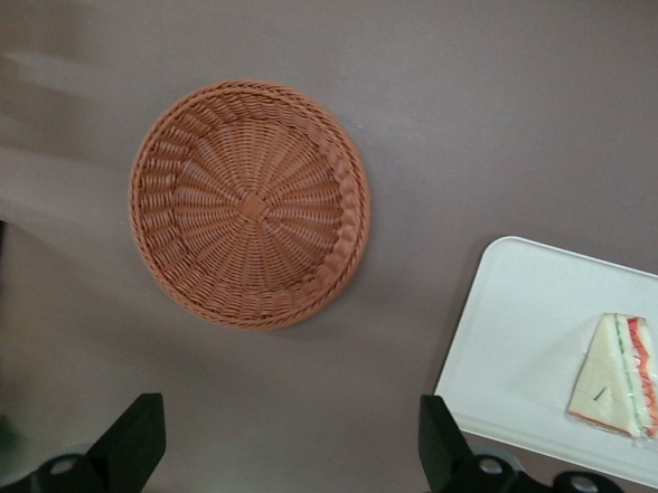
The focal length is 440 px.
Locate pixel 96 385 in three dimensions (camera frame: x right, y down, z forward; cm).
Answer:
(-34.4, 20.6, 63.2)

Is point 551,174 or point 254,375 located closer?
point 551,174

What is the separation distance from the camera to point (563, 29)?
497 millimetres

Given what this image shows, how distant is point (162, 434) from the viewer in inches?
5.87

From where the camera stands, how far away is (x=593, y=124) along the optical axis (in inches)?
19.98

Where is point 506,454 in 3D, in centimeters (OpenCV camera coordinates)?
(24.0, 28.2, 57.6)

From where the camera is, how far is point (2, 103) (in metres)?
0.58

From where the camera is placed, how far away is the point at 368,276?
563 millimetres

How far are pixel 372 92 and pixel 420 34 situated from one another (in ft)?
0.28

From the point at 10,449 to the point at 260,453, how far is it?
402 millimetres

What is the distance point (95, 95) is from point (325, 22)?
31.1 centimetres

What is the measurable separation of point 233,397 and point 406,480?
0.27 meters

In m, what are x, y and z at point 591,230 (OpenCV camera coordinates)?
(0.318, -0.019, 0.524)

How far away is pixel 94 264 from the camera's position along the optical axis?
0.60m

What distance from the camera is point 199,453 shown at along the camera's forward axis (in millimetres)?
629

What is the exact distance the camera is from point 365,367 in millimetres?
582

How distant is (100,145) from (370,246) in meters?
0.38

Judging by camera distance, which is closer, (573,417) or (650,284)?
(650,284)

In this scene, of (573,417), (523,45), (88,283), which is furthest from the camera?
(88,283)

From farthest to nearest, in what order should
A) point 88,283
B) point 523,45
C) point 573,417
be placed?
point 88,283
point 573,417
point 523,45

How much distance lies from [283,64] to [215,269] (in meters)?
0.27

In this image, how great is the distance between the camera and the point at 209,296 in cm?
55.5

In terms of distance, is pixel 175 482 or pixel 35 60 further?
pixel 175 482
